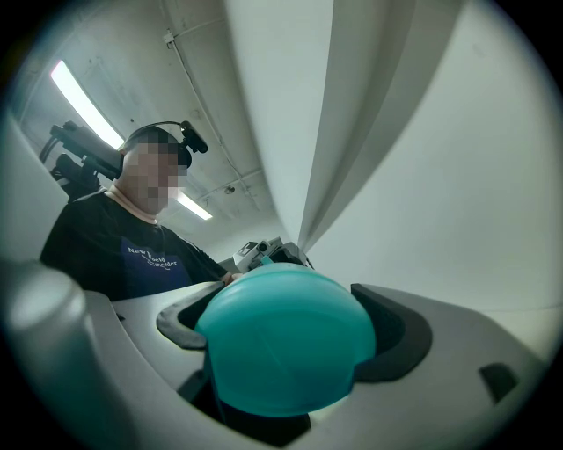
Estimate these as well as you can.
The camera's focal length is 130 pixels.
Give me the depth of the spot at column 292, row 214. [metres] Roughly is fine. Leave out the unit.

1.3

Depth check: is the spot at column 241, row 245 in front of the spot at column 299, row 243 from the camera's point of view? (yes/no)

No

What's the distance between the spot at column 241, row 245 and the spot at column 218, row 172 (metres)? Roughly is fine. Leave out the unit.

2.1

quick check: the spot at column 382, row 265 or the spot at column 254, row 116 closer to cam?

spot at column 382, row 265

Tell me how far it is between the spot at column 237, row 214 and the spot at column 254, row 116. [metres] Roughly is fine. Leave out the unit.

3.2

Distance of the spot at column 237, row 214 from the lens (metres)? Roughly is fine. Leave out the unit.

3.9

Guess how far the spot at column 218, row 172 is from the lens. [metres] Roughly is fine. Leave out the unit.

2.4

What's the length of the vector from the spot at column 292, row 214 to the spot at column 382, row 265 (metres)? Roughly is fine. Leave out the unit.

0.9

